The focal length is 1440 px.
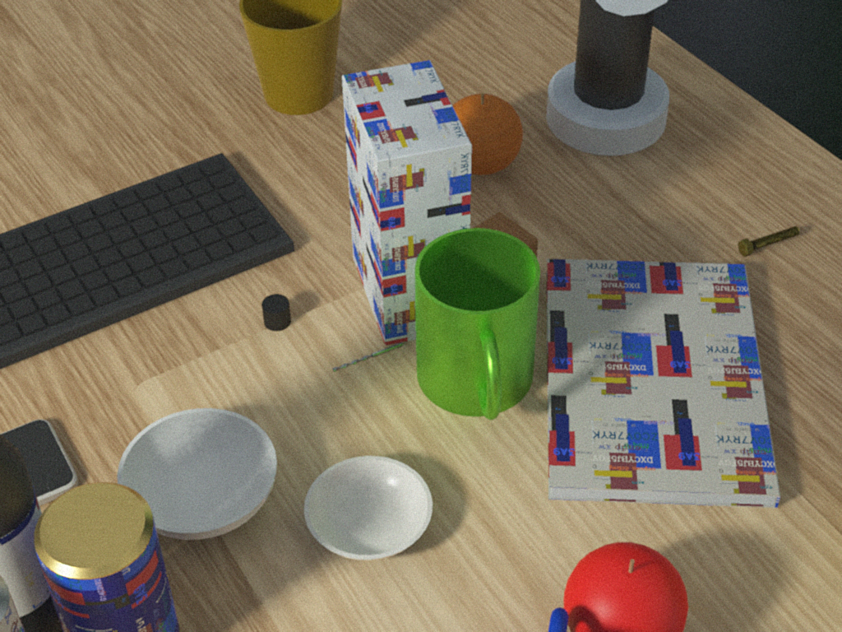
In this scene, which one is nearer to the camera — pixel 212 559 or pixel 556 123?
pixel 212 559

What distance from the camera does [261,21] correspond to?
1247mm

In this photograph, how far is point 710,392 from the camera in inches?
39.52

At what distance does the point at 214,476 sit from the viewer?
3.179 feet

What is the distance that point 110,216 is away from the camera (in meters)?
1.139

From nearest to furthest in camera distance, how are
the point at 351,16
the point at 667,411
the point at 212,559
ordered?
the point at 212,559 < the point at 667,411 < the point at 351,16

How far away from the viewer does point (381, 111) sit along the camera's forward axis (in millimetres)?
971

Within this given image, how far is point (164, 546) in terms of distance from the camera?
36.80 inches

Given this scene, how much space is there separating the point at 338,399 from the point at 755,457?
291 mm

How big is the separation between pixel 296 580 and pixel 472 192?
397 millimetres

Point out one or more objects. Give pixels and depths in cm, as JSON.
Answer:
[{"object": "cup", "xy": [293, 53], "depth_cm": 119.9}]

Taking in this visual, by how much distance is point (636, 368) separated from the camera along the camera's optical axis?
1.021m

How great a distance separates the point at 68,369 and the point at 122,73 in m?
0.365

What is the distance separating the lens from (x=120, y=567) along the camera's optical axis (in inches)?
30.75

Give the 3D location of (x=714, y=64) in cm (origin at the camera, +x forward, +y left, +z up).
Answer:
(251.1, -51.3, 44.0)

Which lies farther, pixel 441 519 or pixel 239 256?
pixel 239 256

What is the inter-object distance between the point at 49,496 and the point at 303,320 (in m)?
0.232

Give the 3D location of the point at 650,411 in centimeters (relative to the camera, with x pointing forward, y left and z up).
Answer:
(99.2, -15.8, -6.6)
